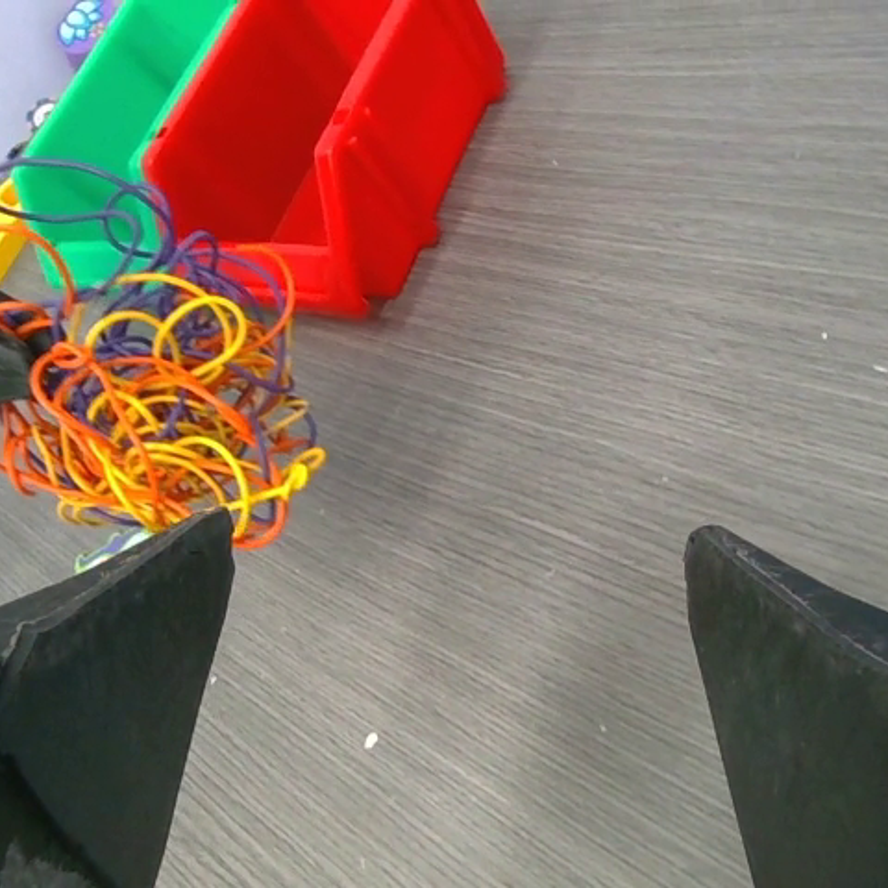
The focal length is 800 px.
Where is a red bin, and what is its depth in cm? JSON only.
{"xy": [332, 174], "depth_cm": 30.6}
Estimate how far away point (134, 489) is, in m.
0.209
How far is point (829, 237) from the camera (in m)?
0.279
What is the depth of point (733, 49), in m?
0.341
